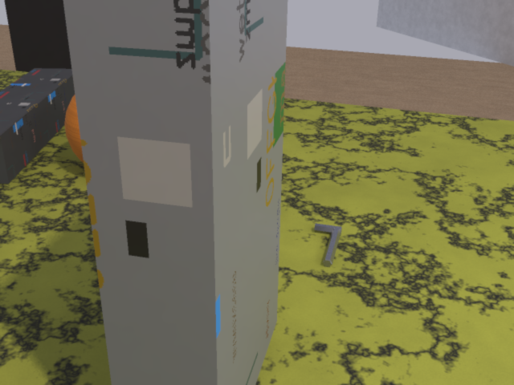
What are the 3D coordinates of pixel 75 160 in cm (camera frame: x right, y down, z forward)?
(-14.9, -2.6, 48.1)

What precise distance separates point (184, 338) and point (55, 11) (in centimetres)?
293.8

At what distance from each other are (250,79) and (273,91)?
0.127 ft

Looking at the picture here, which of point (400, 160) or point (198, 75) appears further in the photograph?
point (400, 160)

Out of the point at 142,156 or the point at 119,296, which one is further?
the point at 119,296

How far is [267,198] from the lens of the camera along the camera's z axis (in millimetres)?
233

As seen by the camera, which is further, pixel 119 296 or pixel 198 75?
pixel 119 296

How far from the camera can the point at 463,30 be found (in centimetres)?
476.3

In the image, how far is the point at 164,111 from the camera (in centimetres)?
15.1

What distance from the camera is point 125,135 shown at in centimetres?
15.6

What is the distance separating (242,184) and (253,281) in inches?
2.04

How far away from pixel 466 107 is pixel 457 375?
3.414 metres

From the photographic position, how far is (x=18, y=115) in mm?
460

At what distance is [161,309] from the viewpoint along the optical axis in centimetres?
17.9

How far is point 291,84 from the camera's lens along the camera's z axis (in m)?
3.826

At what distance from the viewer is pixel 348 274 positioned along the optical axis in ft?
1.100

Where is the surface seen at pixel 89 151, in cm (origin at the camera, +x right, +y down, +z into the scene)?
(-4.6, -1.1, 16.1)
